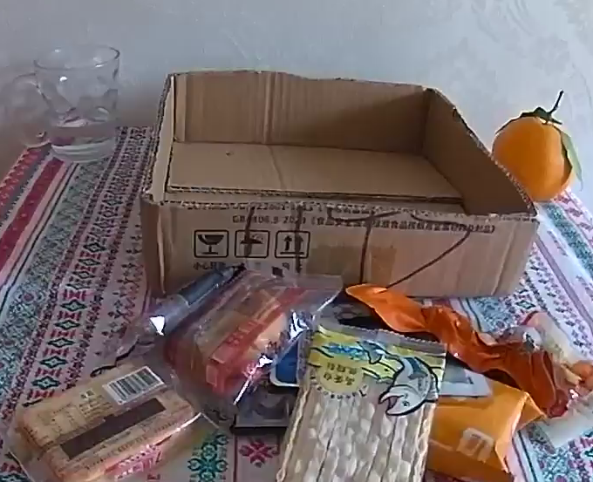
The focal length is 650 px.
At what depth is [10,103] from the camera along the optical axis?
622 mm

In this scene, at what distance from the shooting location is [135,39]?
1.987 ft

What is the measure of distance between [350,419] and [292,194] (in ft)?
0.862

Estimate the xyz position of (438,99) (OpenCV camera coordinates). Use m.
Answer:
(0.135, -0.135, 0.596)

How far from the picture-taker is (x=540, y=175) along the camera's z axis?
590 millimetres

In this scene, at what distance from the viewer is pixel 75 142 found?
0.578 metres

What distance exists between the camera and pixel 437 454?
29.3 cm

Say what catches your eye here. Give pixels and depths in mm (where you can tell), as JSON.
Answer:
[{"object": "glass mug", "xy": [80, 106]}, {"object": "red-and-orange wrapped snack", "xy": [235, 342], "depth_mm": 322}, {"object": "clear-wrapped biscuit pack", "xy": [105, 437]}, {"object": "open cardboard box", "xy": [331, 246], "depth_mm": 397}, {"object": "table", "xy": [52, 315], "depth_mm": 384}]

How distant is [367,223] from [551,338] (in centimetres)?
13.9

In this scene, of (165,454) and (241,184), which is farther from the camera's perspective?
(241,184)

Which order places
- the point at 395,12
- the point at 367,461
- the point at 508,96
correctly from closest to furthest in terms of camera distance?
the point at 367,461
the point at 395,12
the point at 508,96

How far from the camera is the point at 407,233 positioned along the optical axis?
0.396 metres

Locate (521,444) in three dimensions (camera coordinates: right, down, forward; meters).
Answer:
(0.127, 0.106, 0.331)

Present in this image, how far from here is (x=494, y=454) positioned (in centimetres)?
28.6

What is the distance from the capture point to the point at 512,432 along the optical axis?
30.4 cm

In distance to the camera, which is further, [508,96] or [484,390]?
[508,96]

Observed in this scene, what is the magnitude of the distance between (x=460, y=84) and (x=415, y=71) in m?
0.051

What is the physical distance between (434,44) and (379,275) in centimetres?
32.3
